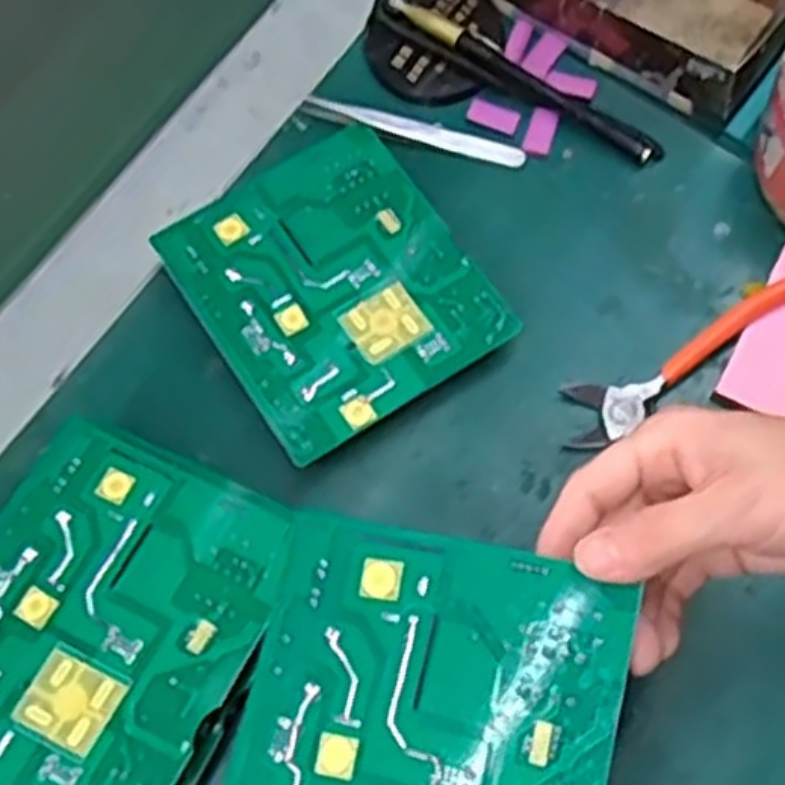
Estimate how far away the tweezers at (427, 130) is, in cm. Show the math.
Edges: (304, 100), (526, 161)
Physical span across the view ~ 11.2 cm
Span in pixels = sqrt((526 - 304)**2 + (161 - 100)**2) = 230 px
Focal length ~ 1030 px
Depth = focal length * physical span / span in pixels = 1030 * 11.2 / 230 = 50.2 cm
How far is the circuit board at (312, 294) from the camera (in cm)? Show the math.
Edges: (257, 174), (406, 405)
Physical span across the view ~ 12.2 cm
Span in pixels = sqrt((406 - 257)**2 + (405 - 174)**2) = 275 px
Depth = focal length * physical span / span in pixels = 1030 * 12.2 / 275 = 45.7 cm
